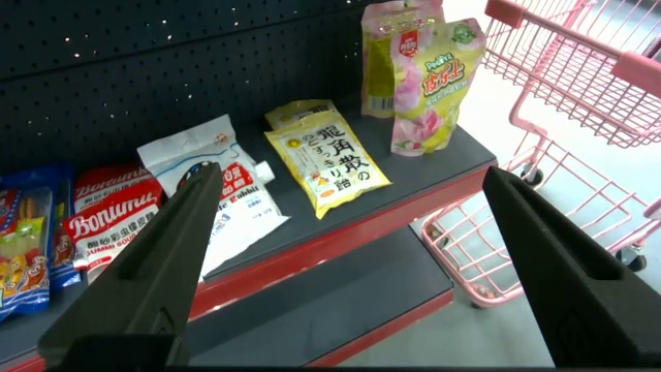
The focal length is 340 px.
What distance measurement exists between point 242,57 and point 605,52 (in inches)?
20.18

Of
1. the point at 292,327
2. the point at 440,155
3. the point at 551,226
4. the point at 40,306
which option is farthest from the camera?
the point at 292,327

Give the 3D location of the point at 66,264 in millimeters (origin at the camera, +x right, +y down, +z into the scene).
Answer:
(-334, 90, 438)

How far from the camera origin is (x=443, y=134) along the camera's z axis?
1.885ft

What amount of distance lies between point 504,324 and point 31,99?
3.583 ft

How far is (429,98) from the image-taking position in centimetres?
51.9

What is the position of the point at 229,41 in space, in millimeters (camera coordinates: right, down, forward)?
(-152, -238, 529)

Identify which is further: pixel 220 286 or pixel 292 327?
pixel 292 327

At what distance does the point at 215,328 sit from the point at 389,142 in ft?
1.85

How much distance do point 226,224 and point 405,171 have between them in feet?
0.97

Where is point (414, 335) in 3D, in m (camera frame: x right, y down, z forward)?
(0.226, 0.364, 0.875)

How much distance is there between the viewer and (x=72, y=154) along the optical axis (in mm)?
534

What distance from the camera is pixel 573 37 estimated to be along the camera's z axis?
45.7 centimetres

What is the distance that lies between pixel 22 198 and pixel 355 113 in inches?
21.16

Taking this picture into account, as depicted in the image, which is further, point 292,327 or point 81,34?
point 292,327

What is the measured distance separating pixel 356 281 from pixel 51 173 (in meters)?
0.65

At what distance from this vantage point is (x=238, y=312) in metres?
0.80

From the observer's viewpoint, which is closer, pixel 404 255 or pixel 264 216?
pixel 264 216

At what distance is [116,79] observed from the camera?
492 millimetres

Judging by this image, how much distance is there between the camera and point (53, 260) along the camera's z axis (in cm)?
43.9

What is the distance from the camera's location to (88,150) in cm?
54.2

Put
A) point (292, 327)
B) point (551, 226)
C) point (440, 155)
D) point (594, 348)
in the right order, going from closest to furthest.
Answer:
point (594, 348) < point (551, 226) < point (440, 155) < point (292, 327)

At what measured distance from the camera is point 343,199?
50.3 centimetres
